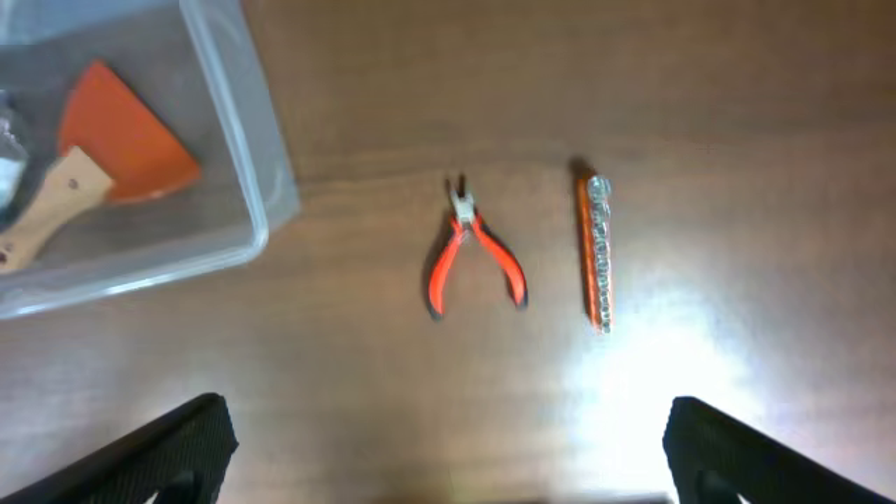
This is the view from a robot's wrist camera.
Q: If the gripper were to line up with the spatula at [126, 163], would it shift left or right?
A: Left.
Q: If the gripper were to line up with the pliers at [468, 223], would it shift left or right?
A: Right.
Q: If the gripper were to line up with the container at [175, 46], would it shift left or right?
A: Left.
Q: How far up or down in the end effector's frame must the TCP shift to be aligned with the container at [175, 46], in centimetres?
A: Up: 7.0 cm.
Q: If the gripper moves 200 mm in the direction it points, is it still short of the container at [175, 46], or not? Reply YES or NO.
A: YES.
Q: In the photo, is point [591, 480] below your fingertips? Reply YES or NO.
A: YES.
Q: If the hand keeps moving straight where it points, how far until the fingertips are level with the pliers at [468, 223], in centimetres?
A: 24.9 cm.
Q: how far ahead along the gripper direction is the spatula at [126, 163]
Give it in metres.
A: 0.256 m.
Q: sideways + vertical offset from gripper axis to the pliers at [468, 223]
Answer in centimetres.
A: Right: 1.7 cm, down: 5.2 cm.
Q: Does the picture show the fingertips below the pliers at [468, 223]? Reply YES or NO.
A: YES.
